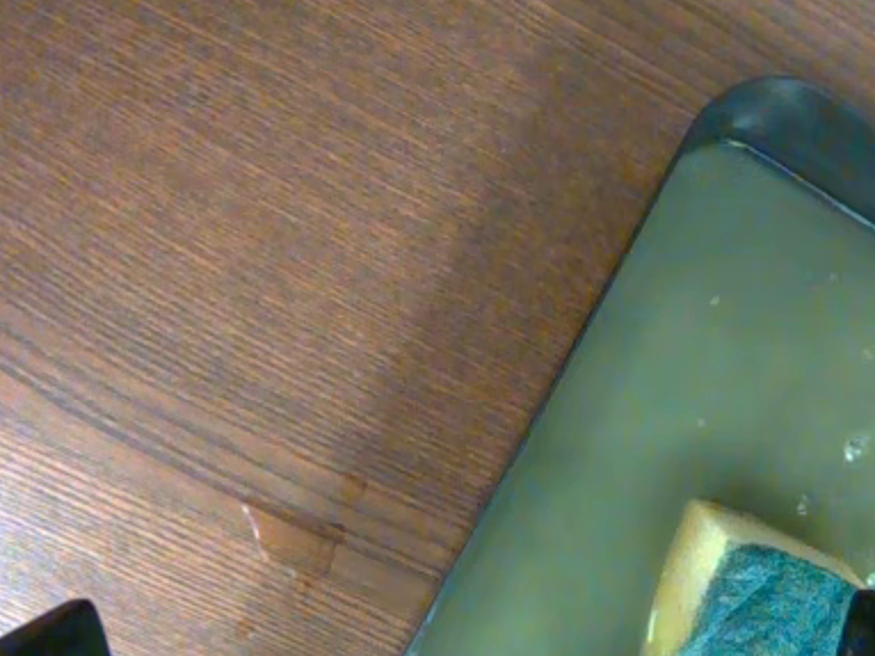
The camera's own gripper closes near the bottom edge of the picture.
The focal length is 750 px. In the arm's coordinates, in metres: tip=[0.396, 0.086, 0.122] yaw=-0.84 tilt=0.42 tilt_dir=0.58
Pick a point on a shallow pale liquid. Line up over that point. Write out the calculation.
Shallow pale liquid: pixel (800, 385)
Where the gripper would land: (448, 468)
Offset right in the image ≈ 0.108 m
Offset up in the image ≈ 0.026 m
Image right, in the arm's axes = (cos(yaw), sin(yaw)) = (cos(-0.84), sin(-0.84)) = (0.667, -0.745)
Image up, in the arm's axes = (-sin(yaw), cos(yaw)) = (0.745, 0.667)
Move = offset right × image right + offset up × image up = 0.108 × (0.667, -0.745) + 0.026 × (0.745, 0.667) = (0.091, -0.063) m
New position = tip + move = (0.396, 0.086) + (0.091, -0.063) = (0.487, 0.023) m
Distance to move = √(0.091² + (-0.063)²) = 0.111 m
Lined up before moving (within 0.02 m)? 0.111 ≥ 0.02, so no
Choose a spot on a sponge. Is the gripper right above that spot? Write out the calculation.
Sponge: pixel (755, 593)
Where the gripper would land: (448, 468)
Offset right in the image ≈ 0.084 m
Offset up in the image ≈ -0.029 m
Image right, in the arm's axes = (cos(yaw), sin(yaw)) = (cos(-0.84), sin(-0.84)) = (0.667, -0.745)
Image up, in the arm's axes = (-sin(yaw), cos(yaw)) = (0.745, 0.667)
Move = offset right × image right + offset up × image up = 0.084 × (0.667, -0.745) + (-0.029) × (0.745, 0.667) = (0.034, -0.082) m
New position = tip + move = (0.396, 0.086) + (0.034, -0.082) = (0.430, 0.004) m
Distance to move = √(0.034² + (-0.082)²) = 0.089 m
Lined up (within 0.02 m)? 0.089 ≥ 0.02, so no
